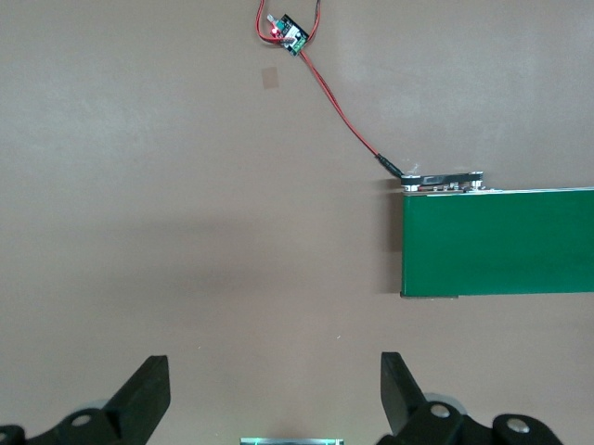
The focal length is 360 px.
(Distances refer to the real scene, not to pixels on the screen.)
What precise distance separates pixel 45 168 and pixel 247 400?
20.97 inches

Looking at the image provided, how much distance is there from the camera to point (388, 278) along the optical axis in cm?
59.8

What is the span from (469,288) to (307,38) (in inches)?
17.09

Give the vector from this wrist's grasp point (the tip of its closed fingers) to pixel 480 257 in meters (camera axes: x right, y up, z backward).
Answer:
(0.267, 0.019, -0.344)

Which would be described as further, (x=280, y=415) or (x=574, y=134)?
(x=280, y=415)

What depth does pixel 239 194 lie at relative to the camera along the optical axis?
58.1 centimetres

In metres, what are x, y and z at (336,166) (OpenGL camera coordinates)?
(0.057, 0.095, -0.565)

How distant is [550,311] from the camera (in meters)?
0.594

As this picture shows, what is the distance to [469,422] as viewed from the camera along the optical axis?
104mm

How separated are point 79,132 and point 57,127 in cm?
3.7

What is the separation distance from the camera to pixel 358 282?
60.2 centimetres

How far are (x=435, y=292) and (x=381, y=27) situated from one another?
0.394m

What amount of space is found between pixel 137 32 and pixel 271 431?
2.354 feet

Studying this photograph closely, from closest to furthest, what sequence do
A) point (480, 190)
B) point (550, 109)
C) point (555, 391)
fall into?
point (480, 190)
point (550, 109)
point (555, 391)

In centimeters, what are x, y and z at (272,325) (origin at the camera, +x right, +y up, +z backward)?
(-4.8, -17.3, -62.6)

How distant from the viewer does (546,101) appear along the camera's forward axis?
52.8cm

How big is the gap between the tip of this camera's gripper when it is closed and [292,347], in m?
0.492

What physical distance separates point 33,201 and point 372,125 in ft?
1.883

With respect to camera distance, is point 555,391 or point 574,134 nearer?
point 574,134

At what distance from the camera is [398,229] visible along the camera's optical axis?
580mm

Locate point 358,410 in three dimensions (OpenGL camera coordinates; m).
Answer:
(0.107, -0.335, -0.652)

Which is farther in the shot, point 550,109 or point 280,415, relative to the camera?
point 280,415

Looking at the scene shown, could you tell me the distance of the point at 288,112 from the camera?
552 mm

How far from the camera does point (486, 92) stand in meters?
0.530

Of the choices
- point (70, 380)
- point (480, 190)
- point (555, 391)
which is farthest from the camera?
point (70, 380)

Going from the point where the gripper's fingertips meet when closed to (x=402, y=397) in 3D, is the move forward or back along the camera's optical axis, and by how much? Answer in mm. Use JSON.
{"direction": "back", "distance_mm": 47}

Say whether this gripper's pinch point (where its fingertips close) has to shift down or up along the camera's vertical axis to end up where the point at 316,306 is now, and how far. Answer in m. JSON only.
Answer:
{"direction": "down", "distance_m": 0.074}
